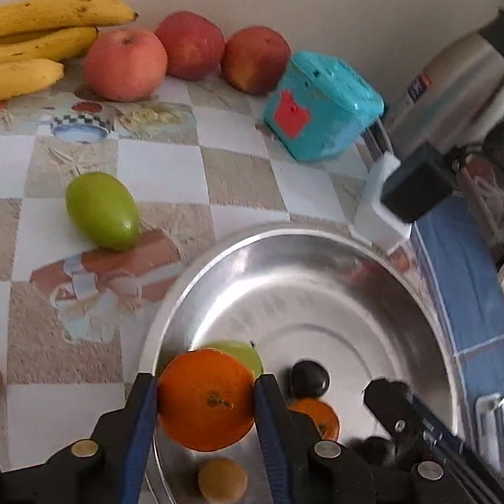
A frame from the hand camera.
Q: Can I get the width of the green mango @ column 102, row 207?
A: 0.037 m
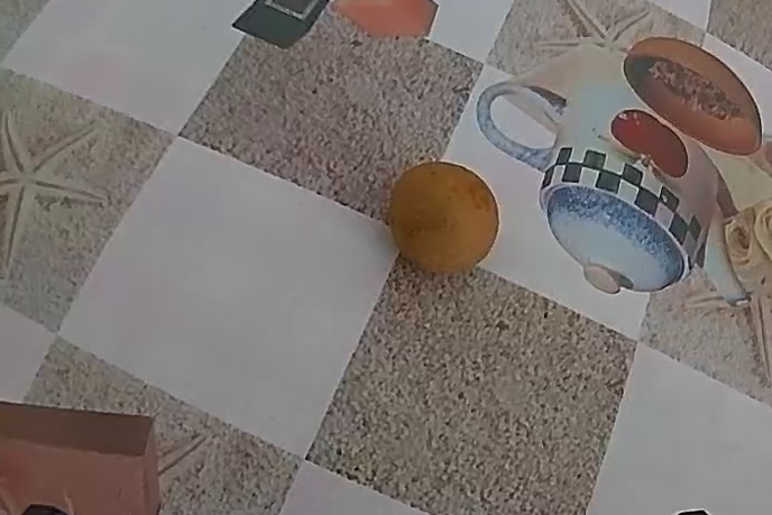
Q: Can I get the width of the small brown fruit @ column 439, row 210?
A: 0.025 m
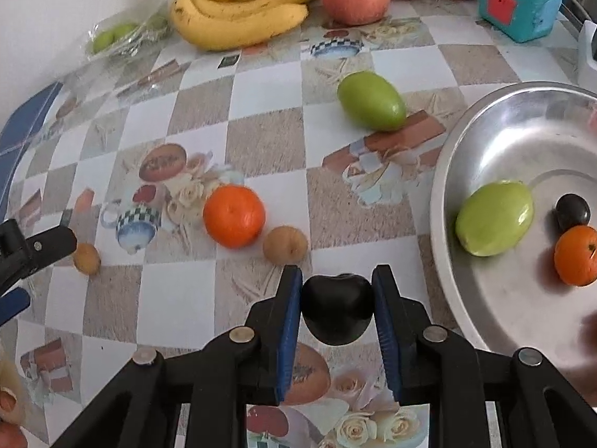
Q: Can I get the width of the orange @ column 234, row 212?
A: 0.039 m
